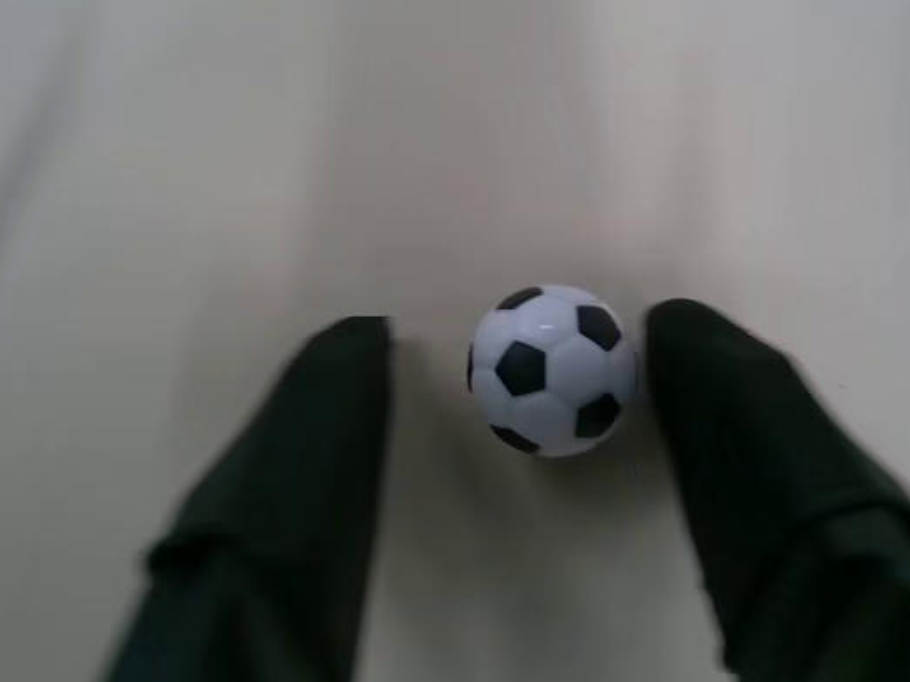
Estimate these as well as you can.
<question>What's the distance to the soccer ball near column 555, row 371 from the camera position? Tell me briefly.</question>
<answer>Estimated at 8.5 cm.</answer>
<question>How wide is the soccer ball near column 555, row 371, for grasping purposes? Tell me briefly.</question>
<answer>Just about 2.1 cm.</answer>
